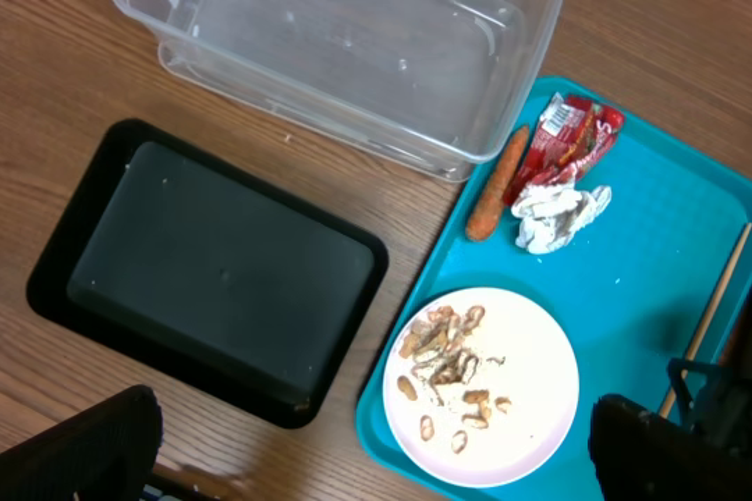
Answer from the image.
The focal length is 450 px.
Q: lateral offset of the plate near column 520, row 334 from the end effector's fingertips. In cm, please. Answer in JSON. Use signs: + is right.
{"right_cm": 13.7}
Checking alignment with the teal tray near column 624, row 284: does the arm go left or right? Answer in JSON.
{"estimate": "right"}
Is the red wrapper beyond where the jaws end up after a 20 cm advance along their pointing direction? Answer in JSON.
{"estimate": true}
My fingers vs the red wrapper: how far apart, left to right in cm? Answer in JSON. Positive means right.
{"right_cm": 19.6}
